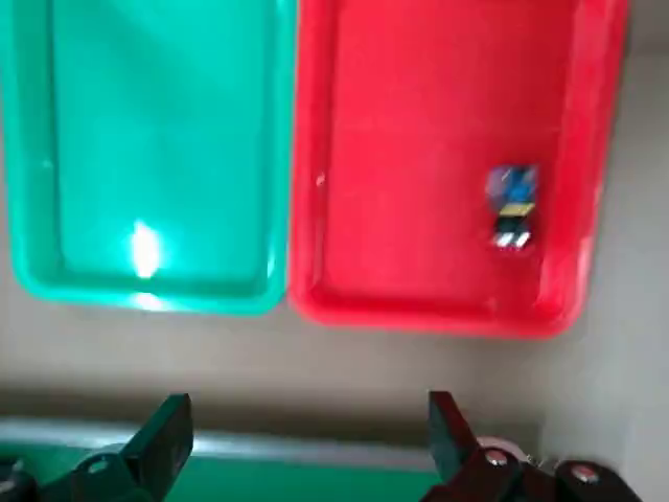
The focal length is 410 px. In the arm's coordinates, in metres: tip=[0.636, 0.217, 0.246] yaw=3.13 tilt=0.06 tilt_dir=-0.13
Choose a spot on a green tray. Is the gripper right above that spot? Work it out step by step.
Green tray: pixel (147, 109)
Spot straight below the gripper: (342, 282)
Gap right in the picture: about -0.182 m
Gap up in the picture: about 0.167 m
Picture right, in the arm's axes = (cos(yaw), sin(yaw)) = (cos(3.13), sin(3.13)) = (-1.000, 0.012)
Picture up, in the arm's axes = (-sin(yaw), cos(yaw)) = (-0.012, -1.000)
Move = gap right * picture right + gap up * picture up = -0.182 * (-1.000, 0.012) + 0.167 * (-0.012, -1.000) = (0.180, -0.169) m
Target = tip + move = (0.636, 0.217) + (0.180, -0.169) = (0.816, 0.048) m
Distance to move = sqrt(0.180^2 + (-0.169)^2) = 0.247 m
Lined up (within 0.02 m)? 0.247 >= 0.02, so no
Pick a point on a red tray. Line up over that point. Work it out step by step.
Red tray: pixel (423, 94)
Spot straight below the gripper: (342, 282)
Gap right in the picture: about 0.076 m
Gap up in the picture: about 0.173 m
Picture right, in the arm's axes = (cos(yaw), sin(yaw)) = (cos(3.13), sin(3.13)) = (-1.000, 0.012)
Picture up, in the arm's axes = (-sin(yaw), cos(yaw)) = (-0.012, -1.000)
Move = gap right * picture right + gap up * picture up = 0.076 * (-1.000, 0.012) + 0.173 * (-0.012, -1.000) = (-0.078, -0.172) m
Target = tip + move = (0.636, 0.217) + (-0.078, -0.172) = (0.558, 0.045) m
Distance to move = sqrt((-0.078)^2 + (-0.172)^2) = 0.189 m
Lined up before the move (within 0.02 m)? 0.189 >= 0.02, so no
